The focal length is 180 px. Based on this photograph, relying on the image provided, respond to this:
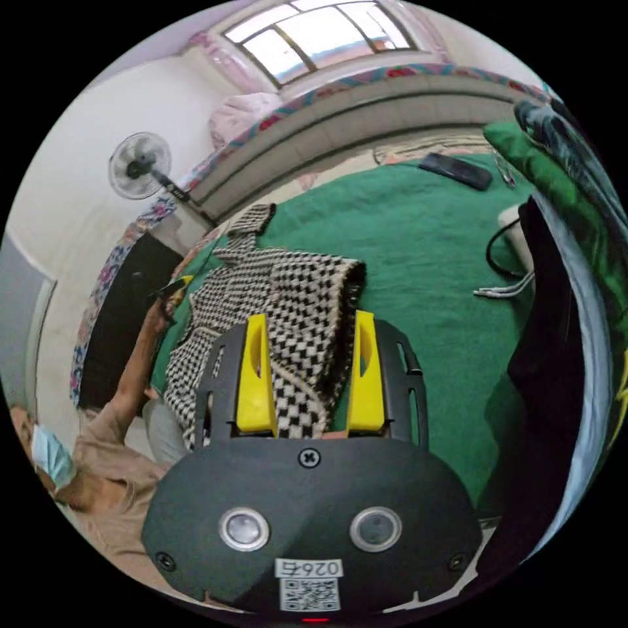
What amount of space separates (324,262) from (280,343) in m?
0.162

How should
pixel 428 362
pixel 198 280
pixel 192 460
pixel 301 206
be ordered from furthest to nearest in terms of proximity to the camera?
pixel 198 280 > pixel 301 206 > pixel 428 362 > pixel 192 460

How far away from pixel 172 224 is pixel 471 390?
222.3 cm

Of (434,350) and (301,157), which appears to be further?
(301,157)

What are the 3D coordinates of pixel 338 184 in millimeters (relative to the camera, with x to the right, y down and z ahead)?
(78, -455, 519)

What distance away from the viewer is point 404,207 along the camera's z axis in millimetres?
363

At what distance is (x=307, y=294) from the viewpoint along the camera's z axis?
0.327m

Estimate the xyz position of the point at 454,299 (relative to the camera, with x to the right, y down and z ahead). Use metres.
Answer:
(0.227, -0.034, 0.250)

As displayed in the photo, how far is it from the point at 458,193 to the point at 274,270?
49.2 centimetres

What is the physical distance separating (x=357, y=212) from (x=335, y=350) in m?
0.369

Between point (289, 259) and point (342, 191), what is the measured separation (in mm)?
315

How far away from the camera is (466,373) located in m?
0.205

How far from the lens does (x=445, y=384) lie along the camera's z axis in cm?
21.4

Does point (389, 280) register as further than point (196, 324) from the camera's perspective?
No

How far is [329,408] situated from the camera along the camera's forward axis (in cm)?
23.8

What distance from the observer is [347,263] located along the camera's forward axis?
287 millimetres

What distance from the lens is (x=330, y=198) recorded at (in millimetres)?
504

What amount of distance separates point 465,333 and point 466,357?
0.037 m

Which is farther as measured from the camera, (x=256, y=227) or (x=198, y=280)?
(x=198, y=280)

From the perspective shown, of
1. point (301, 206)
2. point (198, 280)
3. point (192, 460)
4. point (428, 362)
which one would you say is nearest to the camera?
point (192, 460)

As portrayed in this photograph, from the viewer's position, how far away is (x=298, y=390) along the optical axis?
0.861 feet

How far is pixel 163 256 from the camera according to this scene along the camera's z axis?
4.012 feet

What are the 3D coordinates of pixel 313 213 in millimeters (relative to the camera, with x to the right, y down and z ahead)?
(-7, -328, 516)
